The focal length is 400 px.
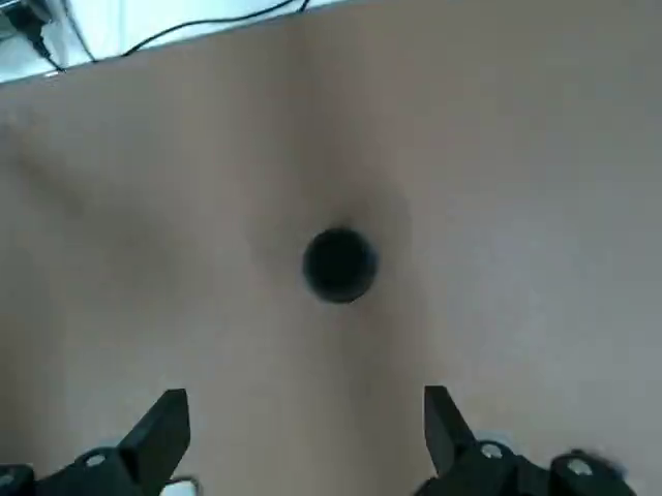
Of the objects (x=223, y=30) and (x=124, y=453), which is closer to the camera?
(x=124, y=453)

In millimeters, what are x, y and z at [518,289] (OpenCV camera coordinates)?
(271, 58, 579)

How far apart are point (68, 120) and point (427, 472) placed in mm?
724

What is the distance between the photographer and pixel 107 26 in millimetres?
550

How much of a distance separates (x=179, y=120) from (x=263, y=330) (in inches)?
12.55

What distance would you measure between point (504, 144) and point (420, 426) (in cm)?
42.7

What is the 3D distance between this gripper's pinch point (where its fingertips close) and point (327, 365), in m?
0.44

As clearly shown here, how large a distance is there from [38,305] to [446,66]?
67.0 centimetres

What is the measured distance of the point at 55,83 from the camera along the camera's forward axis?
1.810ft

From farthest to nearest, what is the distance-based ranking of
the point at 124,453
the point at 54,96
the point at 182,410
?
the point at 54,96 > the point at 182,410 > the point at 124,453

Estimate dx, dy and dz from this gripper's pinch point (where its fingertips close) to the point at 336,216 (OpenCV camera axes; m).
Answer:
(0.015, -0.102, 0.413)

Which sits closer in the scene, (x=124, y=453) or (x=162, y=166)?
(x=124, y=453)

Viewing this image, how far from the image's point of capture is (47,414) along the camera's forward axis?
57.4cm

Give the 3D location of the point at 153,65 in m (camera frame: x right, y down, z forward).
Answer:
(-0.249, -0.257, 0.553)

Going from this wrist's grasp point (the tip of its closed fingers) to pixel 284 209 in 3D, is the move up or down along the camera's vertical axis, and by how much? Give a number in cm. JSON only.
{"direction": "up", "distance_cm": 11.2}

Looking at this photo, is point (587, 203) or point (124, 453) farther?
point (587, 203)

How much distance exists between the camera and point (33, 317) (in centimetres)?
56.7

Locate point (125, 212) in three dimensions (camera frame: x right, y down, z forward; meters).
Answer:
(-0.292, -0.053, 0.562)

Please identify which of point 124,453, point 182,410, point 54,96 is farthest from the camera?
point 54,96

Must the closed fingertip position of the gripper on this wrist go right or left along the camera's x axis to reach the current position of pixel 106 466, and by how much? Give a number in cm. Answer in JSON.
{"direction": "left", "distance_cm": 4.5}

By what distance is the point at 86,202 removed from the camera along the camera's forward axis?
56.0 centimetres

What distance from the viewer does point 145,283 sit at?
56.8 cm

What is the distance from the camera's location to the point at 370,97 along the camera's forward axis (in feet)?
1.84

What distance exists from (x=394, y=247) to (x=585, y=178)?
0.29 metres

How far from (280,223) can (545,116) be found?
40.7 cm

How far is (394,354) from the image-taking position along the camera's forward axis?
0.58 meters

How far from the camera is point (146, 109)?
1.823 ft
